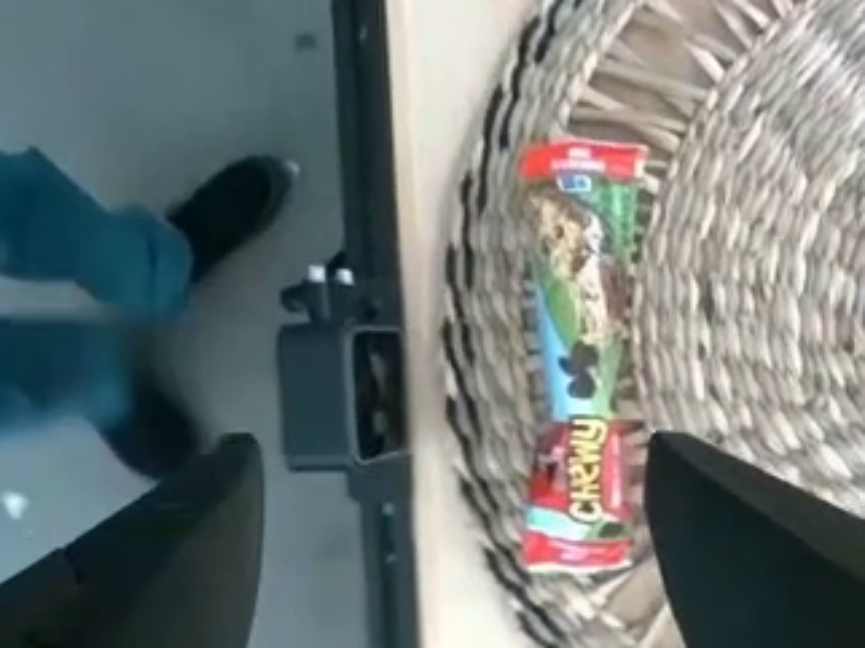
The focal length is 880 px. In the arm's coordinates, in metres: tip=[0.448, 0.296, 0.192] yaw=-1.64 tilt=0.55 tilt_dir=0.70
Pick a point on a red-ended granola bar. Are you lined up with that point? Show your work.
Red-ended granola bar: at (584, 353)
Going straight down, the gripper lands at: (655, 402)
Offset right in the picture ≈ -0.017 m
Offset up in the picture ≈ 0.016 m
Picture right, in the arm's axes = (cos(yaw), sin(yaw)) = (cos(-1.64), sin(-1.64)) = (-0.069, -0.998)
Picture up, in the arm's axes = (-sin(yaw), cos(yaw)) = (0.998, -0.069)
Move = offset right · picture right + offset up · picture up = -0.017 · (-0.069, -0.998) + 0.016 · (0.998, -0.069) = (0.017, 0.016) m
New position = tip + move = (0.448, 0.296) + (0.017, 0.016) = (0.465, 0.312) m
Length of the move = √(0.017² + 0.016²) = 0.023 m
Lined up (within 0.02 m)? 0.023 ≥ 0.02, so no
